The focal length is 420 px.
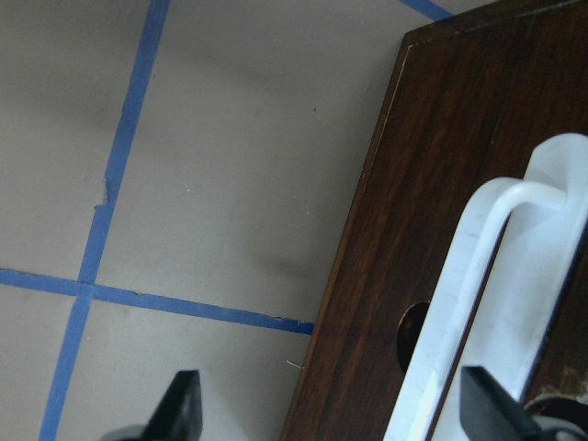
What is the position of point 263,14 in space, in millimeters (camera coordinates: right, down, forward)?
(-22, -125, 260)

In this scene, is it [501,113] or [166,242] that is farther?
[166,242]

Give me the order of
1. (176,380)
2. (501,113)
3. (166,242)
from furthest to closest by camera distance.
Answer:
(166,242)
(501,113)
(176,380)

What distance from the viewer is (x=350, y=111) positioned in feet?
0.96

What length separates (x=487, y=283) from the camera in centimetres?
17.1

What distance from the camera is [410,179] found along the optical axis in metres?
0.25

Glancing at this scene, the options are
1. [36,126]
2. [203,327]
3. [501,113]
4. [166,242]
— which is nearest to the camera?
[501,113]

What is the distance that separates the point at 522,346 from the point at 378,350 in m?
0.10

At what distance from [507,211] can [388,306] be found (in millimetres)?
112

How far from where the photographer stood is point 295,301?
0.31 metres

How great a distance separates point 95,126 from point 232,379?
196 mm

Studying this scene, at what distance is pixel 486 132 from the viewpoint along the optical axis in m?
0.20

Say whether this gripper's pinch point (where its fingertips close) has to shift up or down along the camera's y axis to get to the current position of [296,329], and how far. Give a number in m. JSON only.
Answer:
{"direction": "down", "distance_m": 0.023}

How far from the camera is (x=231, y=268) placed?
11.42 inches

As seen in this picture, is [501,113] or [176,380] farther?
[501,113]

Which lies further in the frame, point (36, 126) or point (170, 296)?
point (170, 296)

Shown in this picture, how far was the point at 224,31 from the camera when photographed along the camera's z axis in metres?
0.26

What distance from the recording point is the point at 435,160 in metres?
0.23

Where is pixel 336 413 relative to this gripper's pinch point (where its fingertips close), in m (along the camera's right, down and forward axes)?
(0.013, 0.063, 0.107)

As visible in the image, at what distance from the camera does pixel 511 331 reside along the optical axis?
0.511ft

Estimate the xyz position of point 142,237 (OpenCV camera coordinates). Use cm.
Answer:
(-9.8, 1.2, 26.6)

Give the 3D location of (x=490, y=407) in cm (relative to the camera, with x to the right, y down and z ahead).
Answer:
(5.5, 5.5, 12.3)

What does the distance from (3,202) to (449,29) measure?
0.897 ft

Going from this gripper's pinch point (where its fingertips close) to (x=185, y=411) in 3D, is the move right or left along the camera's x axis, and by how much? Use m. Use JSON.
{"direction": "left", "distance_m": 0.044}

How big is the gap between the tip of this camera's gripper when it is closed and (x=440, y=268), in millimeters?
85

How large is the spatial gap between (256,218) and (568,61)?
0.629 feet

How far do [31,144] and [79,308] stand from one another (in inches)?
4.00
